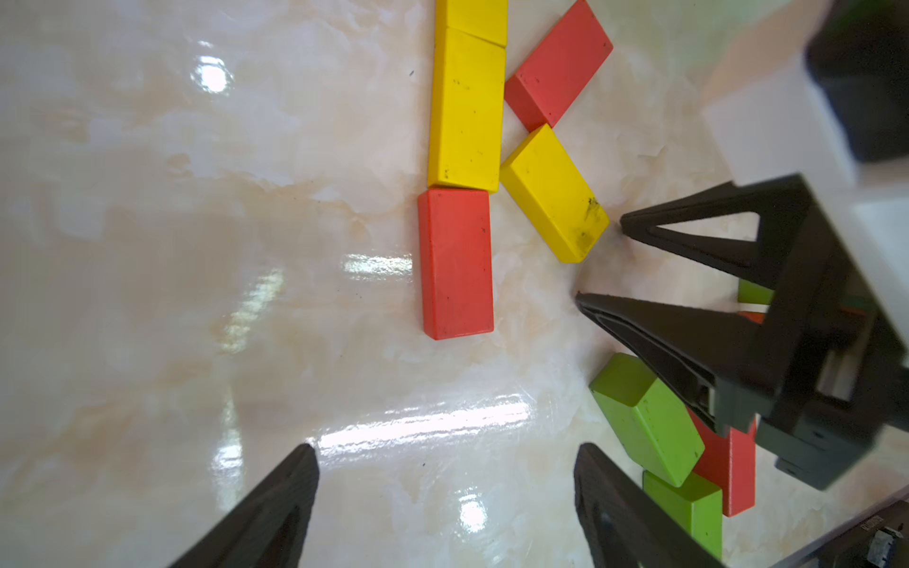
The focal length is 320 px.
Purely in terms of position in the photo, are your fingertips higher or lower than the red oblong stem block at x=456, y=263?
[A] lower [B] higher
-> [A] lower
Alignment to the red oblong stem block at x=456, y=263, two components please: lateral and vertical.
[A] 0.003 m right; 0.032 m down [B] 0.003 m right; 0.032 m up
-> [B] 0.003 m right; 0.032 m up
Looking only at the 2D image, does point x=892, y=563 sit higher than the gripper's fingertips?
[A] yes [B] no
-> [B] no
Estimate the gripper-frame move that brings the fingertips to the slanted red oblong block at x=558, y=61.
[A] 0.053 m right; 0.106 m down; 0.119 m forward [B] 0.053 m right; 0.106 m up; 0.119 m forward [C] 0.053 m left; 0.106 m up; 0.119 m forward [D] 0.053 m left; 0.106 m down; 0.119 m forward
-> [B] 0.053 m right; 0.106 m up; 0.119 m forward
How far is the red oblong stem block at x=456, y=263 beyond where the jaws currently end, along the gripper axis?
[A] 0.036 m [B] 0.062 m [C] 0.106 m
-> [B] 0.062 m
